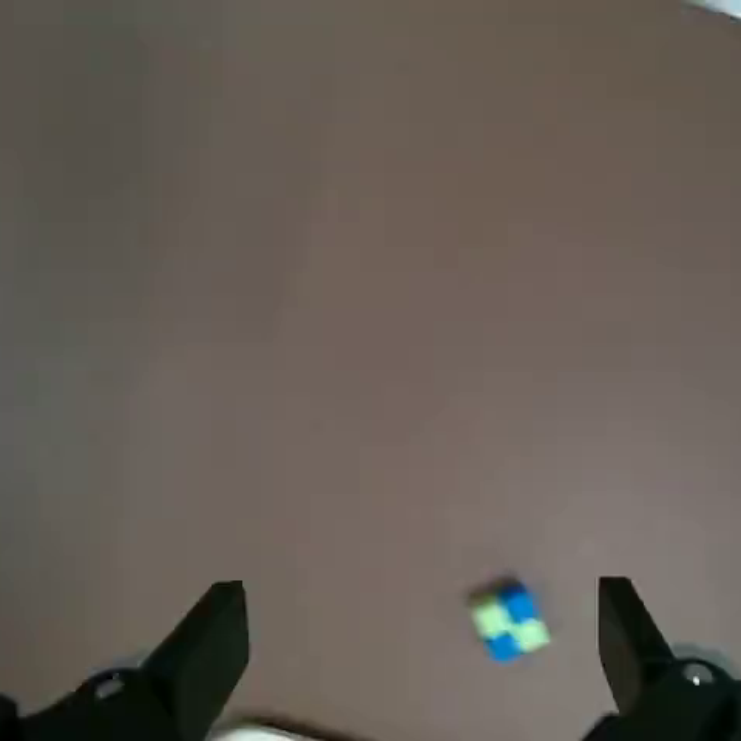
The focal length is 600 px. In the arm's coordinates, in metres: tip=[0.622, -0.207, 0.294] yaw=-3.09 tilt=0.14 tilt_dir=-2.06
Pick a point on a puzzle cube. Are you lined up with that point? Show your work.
Puzzle cube: at (511, 629)
Spot straight below the gripper: (423, 447)
Gap right in the image ≈ 0.062 m
Gap up in the image ≈ -0.131 m
Image right, in the arm's axes = (cos(yaw), sin(yaw)) = (cos(-3.09), sin(-3.09)) = (-0.999, -0.052)
Image up, in the arm's axes = (-sin(yaw), cos(yaw)) = (0.052, -0.999)
Move = gap right * image right + gap up * image up = 0.062 * (-0.999, -0.052) + (-0.131) * (0.052, -0.999) = (-0.069, 0.128) m
Goal = tip + move = (0.622, -0.207) + (-0.069, 0.128) = (0.553, -0.079) m
Length of the move = sqrt((-0.069)^2 + 0.128^2) = 0.145 m
Lined up (within 0.02 m)? 0.145 >= 0.02, so no
